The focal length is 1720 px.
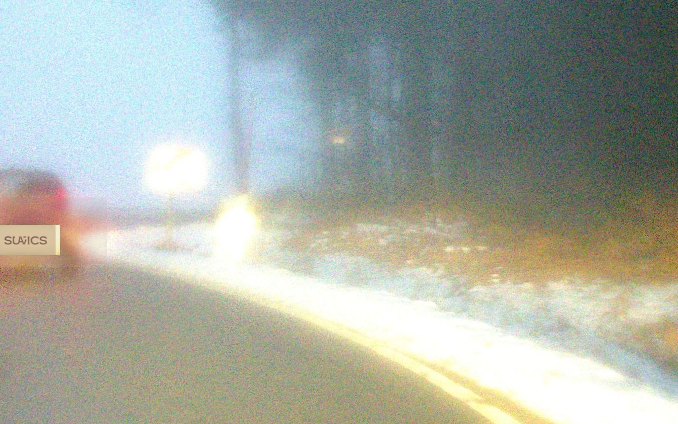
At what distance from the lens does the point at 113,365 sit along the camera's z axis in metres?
12.7

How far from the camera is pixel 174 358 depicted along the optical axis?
1302 centimetres

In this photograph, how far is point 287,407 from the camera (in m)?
10.5

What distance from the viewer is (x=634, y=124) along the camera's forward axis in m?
25.6

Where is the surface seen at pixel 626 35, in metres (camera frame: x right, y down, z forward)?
(3.76, -2.30, 22.34)

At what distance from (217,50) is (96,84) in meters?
1.82

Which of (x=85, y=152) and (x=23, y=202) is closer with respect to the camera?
(x=23, y=202)

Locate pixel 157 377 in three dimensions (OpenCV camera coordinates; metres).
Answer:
(-1.25, 1.13, 11.93)

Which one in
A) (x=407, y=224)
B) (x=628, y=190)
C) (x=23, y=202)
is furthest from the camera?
(x=407, y=224)

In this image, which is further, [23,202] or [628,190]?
[628,190]

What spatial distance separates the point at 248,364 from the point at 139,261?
38.7ft

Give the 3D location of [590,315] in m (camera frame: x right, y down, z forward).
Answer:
(2.59, 1.07, 17.63)

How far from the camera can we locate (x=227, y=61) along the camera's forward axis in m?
25.3

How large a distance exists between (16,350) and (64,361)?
82cm

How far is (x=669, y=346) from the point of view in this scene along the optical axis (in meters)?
14.8

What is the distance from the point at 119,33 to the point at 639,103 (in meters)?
8.03

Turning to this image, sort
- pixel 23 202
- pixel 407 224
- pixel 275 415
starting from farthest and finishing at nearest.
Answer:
pixel 407 224 > pixel 23 202 > pixel 275 415

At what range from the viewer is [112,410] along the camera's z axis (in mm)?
10498

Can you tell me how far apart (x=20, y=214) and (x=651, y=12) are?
8082 mm

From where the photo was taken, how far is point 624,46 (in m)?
22.3

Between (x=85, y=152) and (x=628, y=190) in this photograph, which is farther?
(x=85, y=152)

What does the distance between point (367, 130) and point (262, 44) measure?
84.8 ft

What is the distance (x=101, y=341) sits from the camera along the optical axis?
14.5 metres
